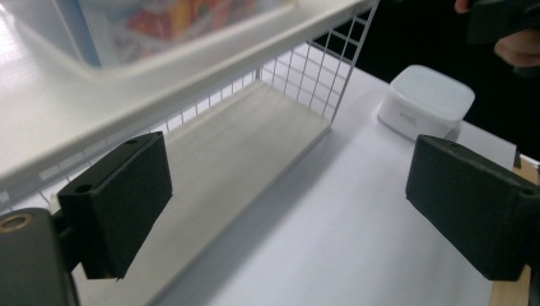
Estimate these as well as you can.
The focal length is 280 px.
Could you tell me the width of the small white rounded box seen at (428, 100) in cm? roughly 10.8 centimeters
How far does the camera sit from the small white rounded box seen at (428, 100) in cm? roughly 41.4 centimeters
